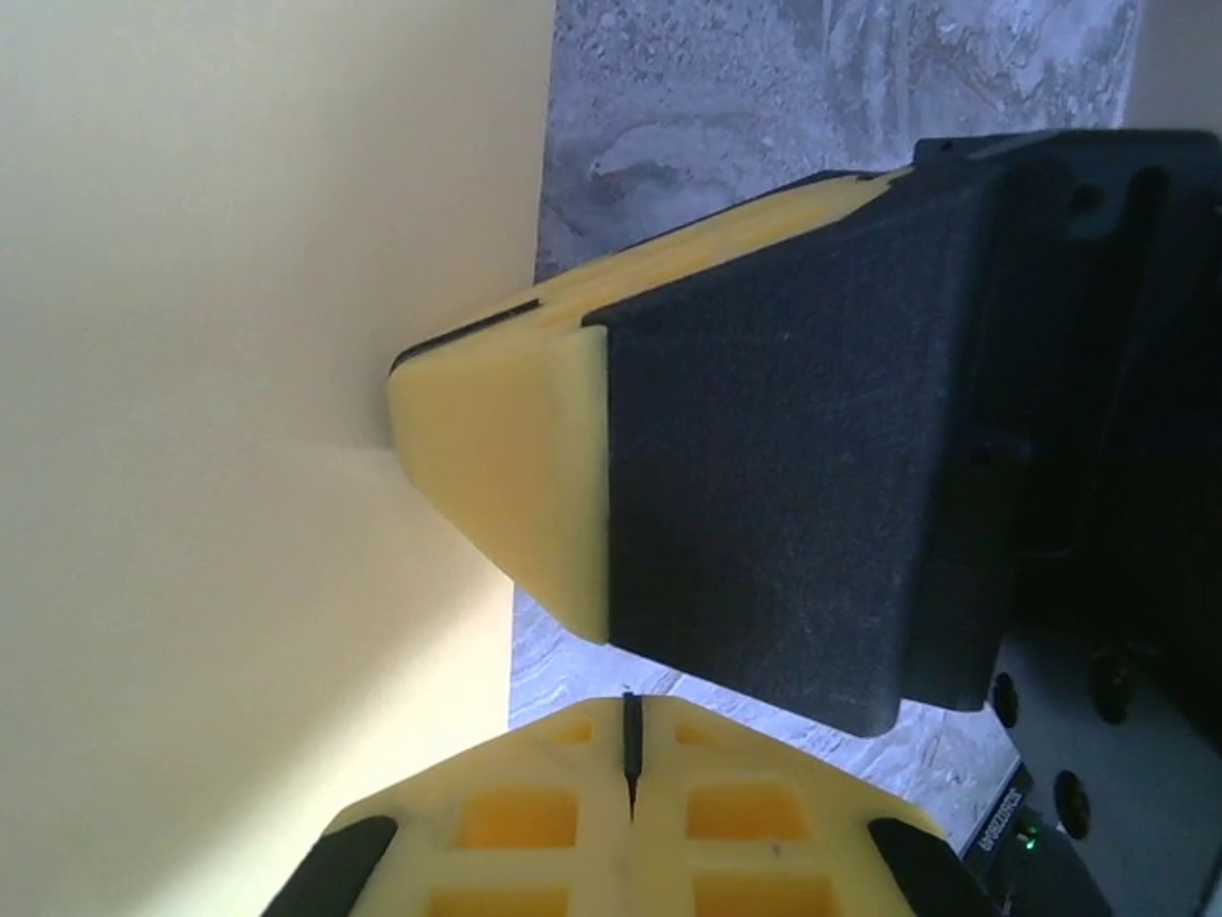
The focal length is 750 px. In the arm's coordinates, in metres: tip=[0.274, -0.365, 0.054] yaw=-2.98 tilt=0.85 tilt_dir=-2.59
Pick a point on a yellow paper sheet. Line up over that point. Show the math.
Yellow paper sheet: pixel (256, 195)
Spot straight below the gripper: (454, 651)
Offset right in the image ≈ -0.027 m
Offset up in the image ≈ 0.066 m
Image right, in the arm's axes = (cos(yaw), sin(yaw)) = (cos(-2.98), sin(-2.98)) = (-0.987, -0.161)
Image up, in the arm's axes = (-sin(yaw), cos(yaw)) = (0.161, -0.987)
Move = offset right × image right + offset up × image up = -0.027 × (-0.987, -0.161) + 0.066 × (0.161, -0.987) = (0.037, -0.061) m
Target = tip + move = (0.274, -0.365) + (0.037, -0.061) = (0.311, -0.426) m
Distance to move = √(0.037² + (-0.061)²) = 0.071 m
Lined up to begin with (within 0.02 m)? 0.071 ≥ 0.02, so no
